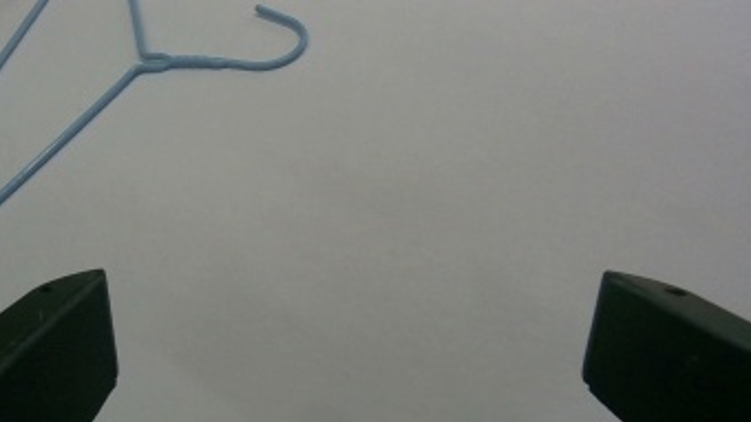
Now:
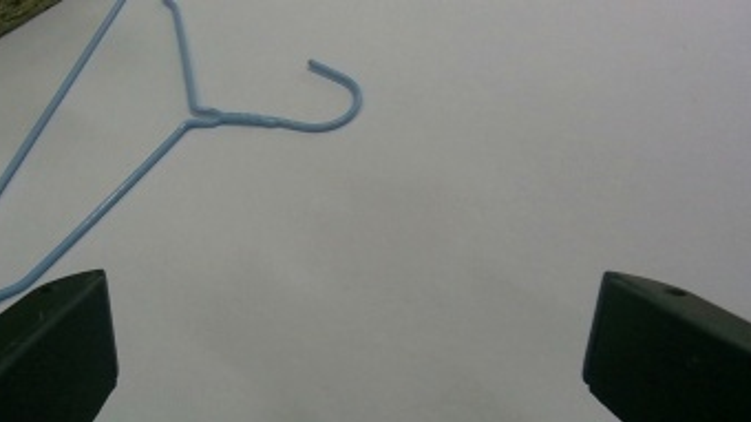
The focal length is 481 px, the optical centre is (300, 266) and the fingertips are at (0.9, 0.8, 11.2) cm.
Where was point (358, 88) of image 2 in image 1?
[305, 28]
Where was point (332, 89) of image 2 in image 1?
[279, 31]
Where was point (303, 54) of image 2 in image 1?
[252, 2]
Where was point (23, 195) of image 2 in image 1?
out of view
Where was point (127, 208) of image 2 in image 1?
[75, 150]
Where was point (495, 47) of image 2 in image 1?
out of view
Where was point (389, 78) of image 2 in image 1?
[336, 18]
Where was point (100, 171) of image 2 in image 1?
[48, 118]
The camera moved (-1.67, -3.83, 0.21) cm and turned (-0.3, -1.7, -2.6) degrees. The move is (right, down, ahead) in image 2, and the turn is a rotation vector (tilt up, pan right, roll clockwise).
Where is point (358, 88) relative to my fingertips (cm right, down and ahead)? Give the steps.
Same point in image 1: (305, 28)
Lens distortion: small
With the camera's turn undone = (305, 28) rotated by (0.3, 1.7, 2.6) degrees = (330, 25)
Parallax in y = 25 − 88 = -63 px
Pixels from centre = 25 − 266 = -241 px
Depth = (focal length × move down − pixels from centre × move ahead) ÷ parallax = (481 × (-3.83) − (-241) × 0.21) ÷ (-63) = (-1842.23 − (-50.61)) ÷ (-63) = -1791.62 ÷ (-63) = 28.4 cm
Right of the camera = (x − centre x) × depth ÷ focal length = (358 − 300) × 28.4 ÷ 481 = 3.4 cm
Down from the camera = (y − centre y) × depth ÷ focal length = (88 − 266) × 28.4 ÷ 481 = -10.5 cm
From the fingertips = (right, down, depth) − fingertips = (3.4, -10.5, 28.4) − (0.9, 0.8, 11.2) = (2.5, -11.3, 17.2) cm
Is that point where the fingertips would close? no
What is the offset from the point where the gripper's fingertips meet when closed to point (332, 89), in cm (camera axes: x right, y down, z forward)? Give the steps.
Same point in image 1: (279, 31)
Lens distortion: small
With the camera's turn undone = (279, 31) rotated by (0.3, 1.7, 2.6) degrees = (304, 28)
Parallax in y = 28 − 89 = -61 px
Pixels from centre = 28 − 266 = -238 px
Depth = (focal length × move down − pixels from centre × move ahead) ÷ parallax = (481 × (-3.83) − (-238) × 0.21) ÷ (-61) = (-1842.23 − (-49.98)) ÷ (-61) = -1792.25 ÷ (-61) = 29.4 cm
Right of the camera = (x − centre x) × depth ÷ focal length = (332 − 300) × 29.4 ÷ 481 = 2.0 cm
Down from the camera = (y − centre y) × depth ÷ focal length = (89 − 266) × 29.4 ÷ 481 = -10.8 cm
From the fingertips = (right, down, depth) − fingertips = (2.0, -10.8, 29.4) − (0.9, 0.8, 11.2) = (1.1, -11.6, 18.2) cm
Is that point where the fingertips would close? no
